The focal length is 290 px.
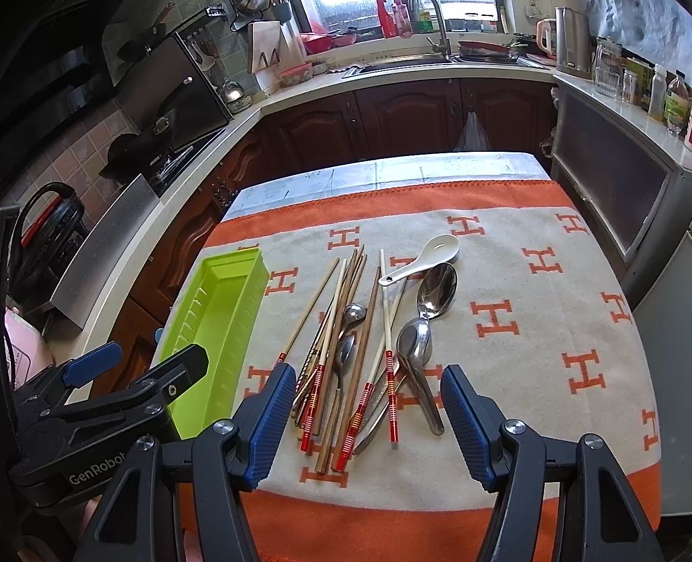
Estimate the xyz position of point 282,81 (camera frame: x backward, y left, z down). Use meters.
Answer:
(-1.099, 0.318, -0.951)

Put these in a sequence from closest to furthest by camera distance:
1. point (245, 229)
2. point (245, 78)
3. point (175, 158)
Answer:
point (245, 229) → point (175, 158) → point (245, 78)

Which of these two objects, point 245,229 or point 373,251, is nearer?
point 373,251

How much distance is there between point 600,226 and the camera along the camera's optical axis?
574 millimetres

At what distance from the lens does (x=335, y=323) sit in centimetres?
31.8

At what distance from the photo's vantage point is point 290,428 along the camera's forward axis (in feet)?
0.863

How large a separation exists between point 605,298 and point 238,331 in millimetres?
453

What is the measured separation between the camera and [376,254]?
382 mm

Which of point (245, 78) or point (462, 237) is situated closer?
point (462, 237)

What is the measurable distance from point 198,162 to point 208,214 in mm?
152

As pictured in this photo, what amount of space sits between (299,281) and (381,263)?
11.5 centimetres

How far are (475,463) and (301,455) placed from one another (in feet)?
0.735

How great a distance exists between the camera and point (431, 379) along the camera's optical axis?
0.257 metres

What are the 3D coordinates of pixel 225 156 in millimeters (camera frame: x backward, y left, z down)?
(-753, 365, -376)

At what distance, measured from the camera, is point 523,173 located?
16.82 inches

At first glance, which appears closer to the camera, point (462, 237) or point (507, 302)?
point (507, 302)

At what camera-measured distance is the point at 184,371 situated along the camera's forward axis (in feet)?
0.389

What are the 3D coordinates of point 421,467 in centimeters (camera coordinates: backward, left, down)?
(-20.5, -6.4, 16.3)

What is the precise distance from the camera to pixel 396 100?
2.796 ft

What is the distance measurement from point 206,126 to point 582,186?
1.324m

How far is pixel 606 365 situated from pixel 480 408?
0.836 feet

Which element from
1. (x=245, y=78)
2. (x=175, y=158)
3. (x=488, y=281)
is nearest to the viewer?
(x=488, y=281)

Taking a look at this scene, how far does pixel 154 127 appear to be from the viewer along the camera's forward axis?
1.947ft
